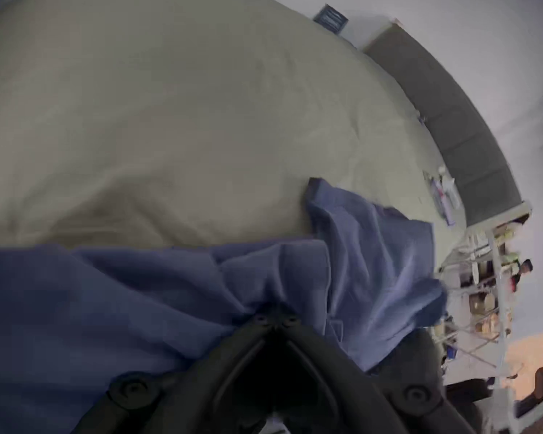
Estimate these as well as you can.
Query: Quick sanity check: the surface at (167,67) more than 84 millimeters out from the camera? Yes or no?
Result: yes
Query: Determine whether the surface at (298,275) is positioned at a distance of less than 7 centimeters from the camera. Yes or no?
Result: no
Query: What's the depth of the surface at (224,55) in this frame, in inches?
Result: 7.0 inches
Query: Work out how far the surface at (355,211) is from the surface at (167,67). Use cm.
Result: 21.3 centimeters
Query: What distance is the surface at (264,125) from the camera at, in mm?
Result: 169 millimeters
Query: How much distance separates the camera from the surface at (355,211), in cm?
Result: 17.5 centimeters
